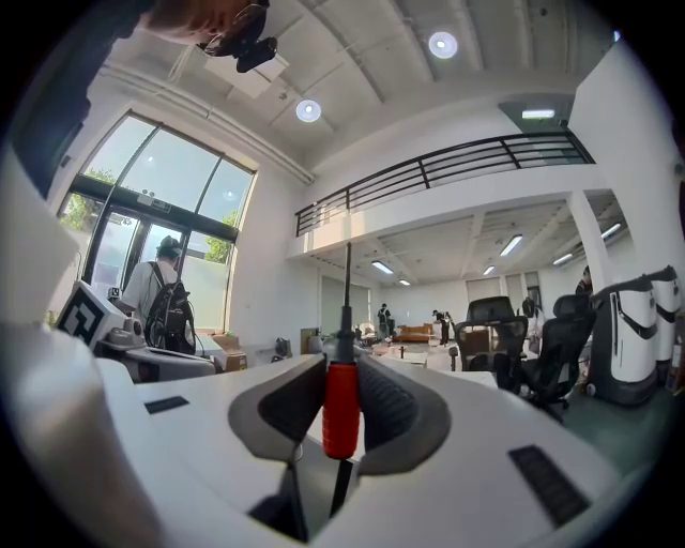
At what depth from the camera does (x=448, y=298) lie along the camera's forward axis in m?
5.722

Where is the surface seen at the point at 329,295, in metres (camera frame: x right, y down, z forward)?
(-0.474, 0.677, 4.967)

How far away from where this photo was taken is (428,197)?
210.4 cm

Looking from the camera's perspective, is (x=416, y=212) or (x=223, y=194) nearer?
(x=416, y=212)

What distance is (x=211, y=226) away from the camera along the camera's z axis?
2.634 meters

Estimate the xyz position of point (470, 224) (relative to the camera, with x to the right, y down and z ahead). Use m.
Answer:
(2.376, -0.944, 2.520)

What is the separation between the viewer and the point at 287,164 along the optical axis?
12.516 ft

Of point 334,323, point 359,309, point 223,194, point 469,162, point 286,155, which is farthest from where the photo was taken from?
point 359,309

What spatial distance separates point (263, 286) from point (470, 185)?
4.121 metres

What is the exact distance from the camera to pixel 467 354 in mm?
928

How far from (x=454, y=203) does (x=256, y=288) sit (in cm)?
382.6

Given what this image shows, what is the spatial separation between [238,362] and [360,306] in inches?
197.39

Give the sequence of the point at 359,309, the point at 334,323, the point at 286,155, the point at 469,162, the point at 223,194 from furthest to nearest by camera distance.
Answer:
1. the point at 359,309
2. the point at 334,323
3. the point at 286,155
4. the point at 223,194
5. the point at 469,162

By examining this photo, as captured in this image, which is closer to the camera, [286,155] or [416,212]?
[416,212]

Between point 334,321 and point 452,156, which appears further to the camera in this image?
point 334,321

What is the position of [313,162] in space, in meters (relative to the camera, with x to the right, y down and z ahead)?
(-0.900, -3.227, 4.055)

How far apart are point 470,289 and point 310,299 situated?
5955 millimetres

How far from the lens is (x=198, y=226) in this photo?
243.6 cm

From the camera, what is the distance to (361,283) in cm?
638.4

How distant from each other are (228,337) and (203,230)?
2103mm

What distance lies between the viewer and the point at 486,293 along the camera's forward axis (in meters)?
5.000

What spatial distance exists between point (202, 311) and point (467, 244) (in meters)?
5.904

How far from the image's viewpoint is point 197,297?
2397 mm
